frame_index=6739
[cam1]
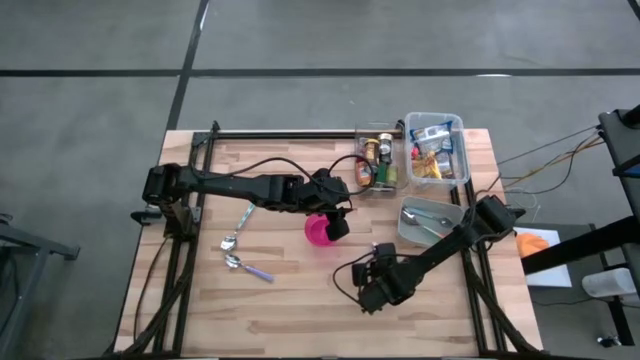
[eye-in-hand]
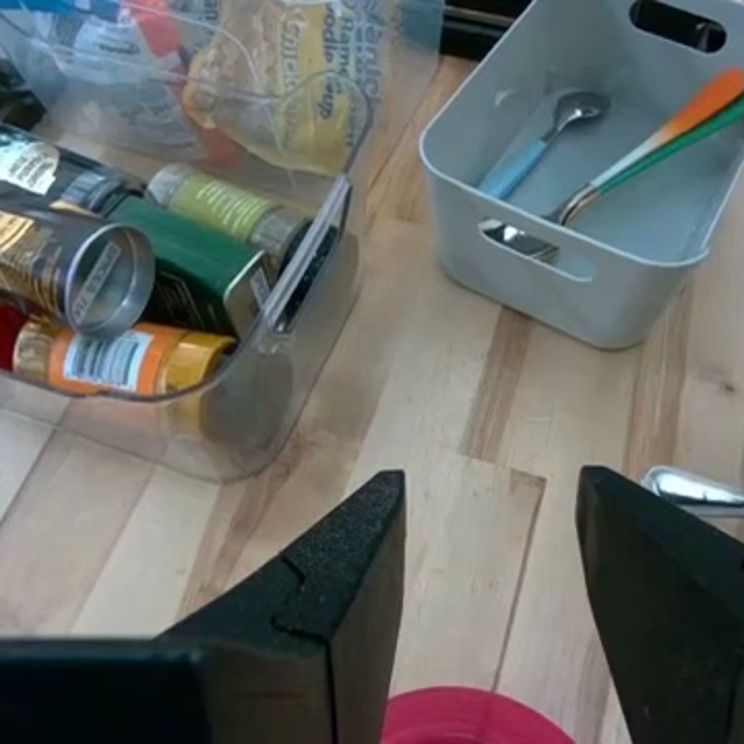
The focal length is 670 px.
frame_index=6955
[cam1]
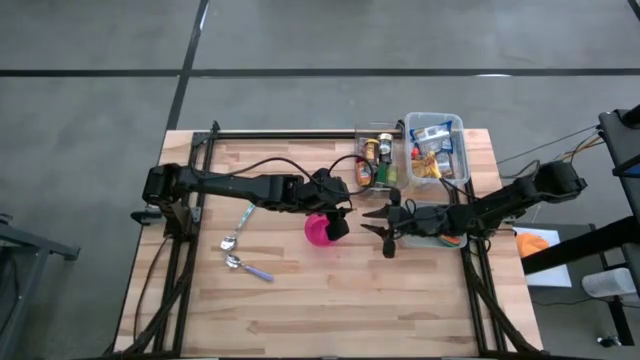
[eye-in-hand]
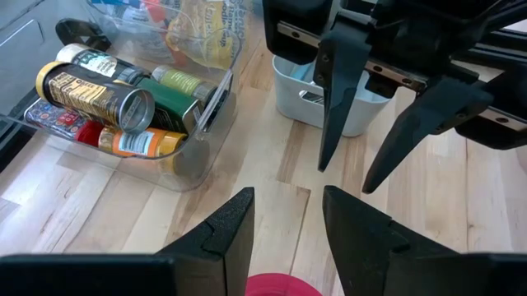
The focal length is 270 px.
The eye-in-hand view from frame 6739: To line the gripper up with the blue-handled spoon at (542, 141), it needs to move 5.4 centimetres right.
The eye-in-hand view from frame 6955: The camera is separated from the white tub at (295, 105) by 32.6 centimetres.
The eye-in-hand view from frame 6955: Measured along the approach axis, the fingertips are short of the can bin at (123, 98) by 15.7 centimetres.
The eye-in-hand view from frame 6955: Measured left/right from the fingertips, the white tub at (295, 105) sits 2.5 centimetres right.
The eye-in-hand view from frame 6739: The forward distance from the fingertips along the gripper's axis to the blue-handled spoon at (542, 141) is 33.1 centimetres.
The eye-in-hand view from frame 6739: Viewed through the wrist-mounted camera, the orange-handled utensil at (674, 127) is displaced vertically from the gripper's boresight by 6.1 centimetres up.
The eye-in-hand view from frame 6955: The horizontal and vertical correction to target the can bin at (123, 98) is 14.6 centimetres left and 1.6 centimetres up.
